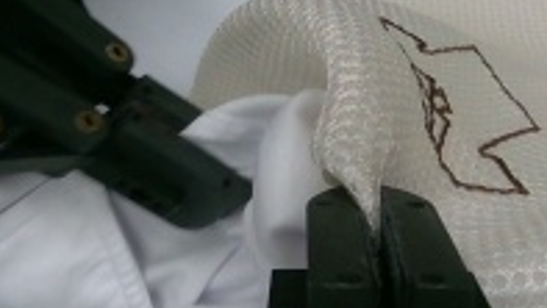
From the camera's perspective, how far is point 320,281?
7.5cm

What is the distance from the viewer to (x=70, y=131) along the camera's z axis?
0.452 ft

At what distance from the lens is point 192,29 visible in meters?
0.300

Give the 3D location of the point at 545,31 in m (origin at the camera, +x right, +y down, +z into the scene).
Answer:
(0.114, -0.051, 0.251)

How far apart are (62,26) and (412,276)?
0.112 meters

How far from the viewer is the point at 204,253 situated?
193mm

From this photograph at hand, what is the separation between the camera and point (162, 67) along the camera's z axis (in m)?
0.289

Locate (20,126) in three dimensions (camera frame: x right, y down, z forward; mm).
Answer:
(-54, -6, 134)

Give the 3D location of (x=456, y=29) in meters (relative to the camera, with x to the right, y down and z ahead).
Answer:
(0.076, -0.051, 0.250)

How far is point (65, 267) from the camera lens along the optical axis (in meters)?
0.167

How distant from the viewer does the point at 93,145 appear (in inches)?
5.47

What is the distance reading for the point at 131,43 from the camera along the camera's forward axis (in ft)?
0.982

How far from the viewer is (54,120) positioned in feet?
0.445

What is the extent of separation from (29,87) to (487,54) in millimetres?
172

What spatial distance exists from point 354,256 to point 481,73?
168 mm
